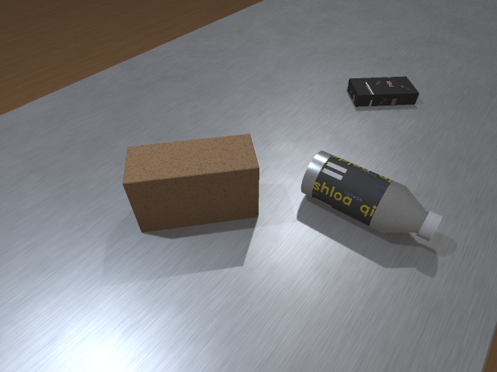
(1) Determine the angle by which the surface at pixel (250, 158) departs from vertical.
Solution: approximately 90 deg
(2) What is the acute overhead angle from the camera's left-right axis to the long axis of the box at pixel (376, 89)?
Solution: approximately 3 deg
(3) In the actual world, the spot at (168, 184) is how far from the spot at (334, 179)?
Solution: approximately 7.1 in
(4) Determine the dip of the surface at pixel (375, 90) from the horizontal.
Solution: approximately 1 deg
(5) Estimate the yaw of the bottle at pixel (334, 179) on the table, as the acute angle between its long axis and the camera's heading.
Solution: approximately 53 deg
